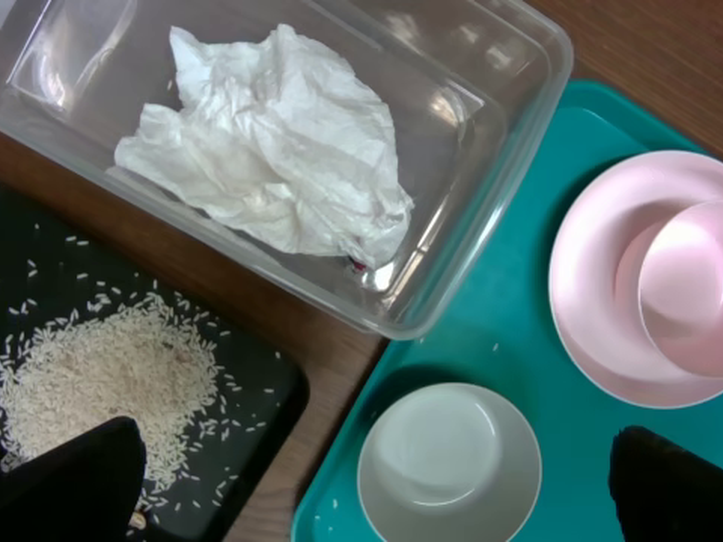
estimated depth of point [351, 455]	0.352 m
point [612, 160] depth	0.360 m
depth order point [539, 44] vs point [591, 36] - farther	Point [591, 36]
